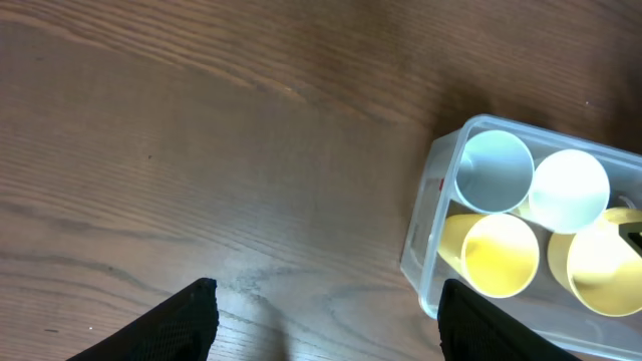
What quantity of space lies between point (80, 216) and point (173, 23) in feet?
0.764

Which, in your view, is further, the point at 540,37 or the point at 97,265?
the point at 540,37

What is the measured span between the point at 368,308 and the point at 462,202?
17.4 centimetres

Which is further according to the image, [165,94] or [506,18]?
[506,18]

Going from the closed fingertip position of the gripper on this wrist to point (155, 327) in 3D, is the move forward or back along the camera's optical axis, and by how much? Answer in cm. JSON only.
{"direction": "back", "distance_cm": 2.9}

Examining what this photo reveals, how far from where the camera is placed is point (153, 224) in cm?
35.8

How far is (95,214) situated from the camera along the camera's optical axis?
1.156ft

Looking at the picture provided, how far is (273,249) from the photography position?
0.369m

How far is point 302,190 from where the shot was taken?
0.370m

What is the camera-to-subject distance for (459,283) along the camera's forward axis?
0.088m

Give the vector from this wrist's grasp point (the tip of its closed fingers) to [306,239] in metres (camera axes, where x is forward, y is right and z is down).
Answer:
(0.277, -0.018, 0.033)

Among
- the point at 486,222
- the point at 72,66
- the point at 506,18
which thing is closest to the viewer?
the point at 486,222

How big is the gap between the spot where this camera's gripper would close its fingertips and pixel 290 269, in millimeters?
287

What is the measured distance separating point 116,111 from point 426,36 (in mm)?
357

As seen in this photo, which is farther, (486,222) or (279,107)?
(279,107)

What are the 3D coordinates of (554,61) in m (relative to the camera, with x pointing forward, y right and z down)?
(0.388, 0.278, -0.143)

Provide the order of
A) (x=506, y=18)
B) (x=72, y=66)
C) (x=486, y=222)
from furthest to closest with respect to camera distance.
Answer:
(x=506, y=18) > (x=72, y=66) > (x=486, y=222)

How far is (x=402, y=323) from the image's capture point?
0.384 m

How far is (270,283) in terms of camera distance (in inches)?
14.57

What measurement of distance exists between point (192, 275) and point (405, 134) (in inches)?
11.41

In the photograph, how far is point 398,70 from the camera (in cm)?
37.4

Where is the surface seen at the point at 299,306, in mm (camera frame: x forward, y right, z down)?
(374, -28, 144)

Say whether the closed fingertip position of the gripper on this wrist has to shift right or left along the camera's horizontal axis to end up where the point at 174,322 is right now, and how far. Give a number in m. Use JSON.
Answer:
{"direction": "left", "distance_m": 0.033}

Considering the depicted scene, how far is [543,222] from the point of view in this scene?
301 mm

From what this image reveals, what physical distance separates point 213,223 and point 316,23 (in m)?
0.252

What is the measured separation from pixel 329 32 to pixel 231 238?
25.6cm

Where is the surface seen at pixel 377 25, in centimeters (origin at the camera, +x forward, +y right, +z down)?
(37.0, 6.2, -17.7)
